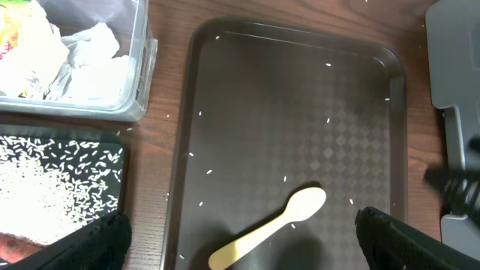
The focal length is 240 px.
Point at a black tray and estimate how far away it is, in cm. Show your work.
Pixel: (295, 90)
Edge pixels: (177, 141), (406, 170)
Apparent size = sqrt((406 - 177)^2 + (170 - 141)^2) = 231 px
Actual size ≈ 30.4 cm
Distance = focal length * actual size / apparent size = 240 * 30.4 / 231 = 31.6 cm
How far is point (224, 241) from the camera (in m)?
0.29
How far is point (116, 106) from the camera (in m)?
0.23
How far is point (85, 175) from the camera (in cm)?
27.4
